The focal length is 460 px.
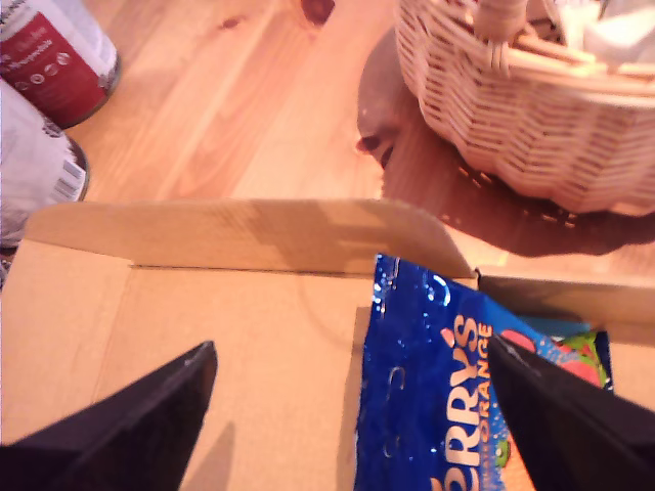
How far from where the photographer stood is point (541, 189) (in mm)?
254

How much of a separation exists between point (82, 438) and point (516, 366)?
0.093m

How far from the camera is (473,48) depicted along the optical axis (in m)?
0.200

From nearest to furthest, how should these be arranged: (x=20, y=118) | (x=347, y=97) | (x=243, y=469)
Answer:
(x=243, y=469)
(x=20, y=118)
(x=347, y=97)

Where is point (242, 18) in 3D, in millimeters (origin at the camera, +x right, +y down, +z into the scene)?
(-76, -192, 385)

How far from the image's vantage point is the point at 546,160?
0.229m

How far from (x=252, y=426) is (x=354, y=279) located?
98mm

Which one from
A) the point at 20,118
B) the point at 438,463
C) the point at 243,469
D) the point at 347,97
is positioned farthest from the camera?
the point at 347,97

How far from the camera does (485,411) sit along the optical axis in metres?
0.184

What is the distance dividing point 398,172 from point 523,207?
0.271 ft

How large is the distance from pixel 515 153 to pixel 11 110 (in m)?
0.293

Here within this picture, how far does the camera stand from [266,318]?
272 millimetres

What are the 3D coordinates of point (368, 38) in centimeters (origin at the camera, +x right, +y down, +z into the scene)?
(2.7, -16.4, 35.8)

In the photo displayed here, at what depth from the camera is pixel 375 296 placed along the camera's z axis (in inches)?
7.33

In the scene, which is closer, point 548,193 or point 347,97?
point 548,193

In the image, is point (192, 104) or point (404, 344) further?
point (192, 104)

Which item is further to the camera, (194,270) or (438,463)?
(194,270)

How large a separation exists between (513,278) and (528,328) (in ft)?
0.076

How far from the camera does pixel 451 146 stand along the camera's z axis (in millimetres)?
314

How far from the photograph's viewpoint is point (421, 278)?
0.183 metres

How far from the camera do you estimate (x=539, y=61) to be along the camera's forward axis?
0.613 ft

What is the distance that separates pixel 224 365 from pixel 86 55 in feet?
0.834

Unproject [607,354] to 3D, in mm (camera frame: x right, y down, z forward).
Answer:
(147, 56, 250)
